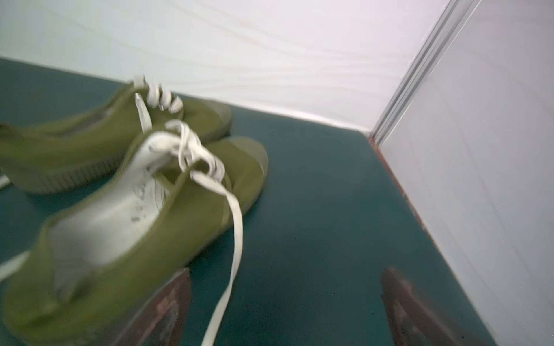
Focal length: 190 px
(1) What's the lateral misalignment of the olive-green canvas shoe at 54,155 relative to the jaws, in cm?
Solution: My estimate is 24.2 cm left.
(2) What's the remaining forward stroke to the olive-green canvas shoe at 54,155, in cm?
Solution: 12.7 cm along the approach axis.
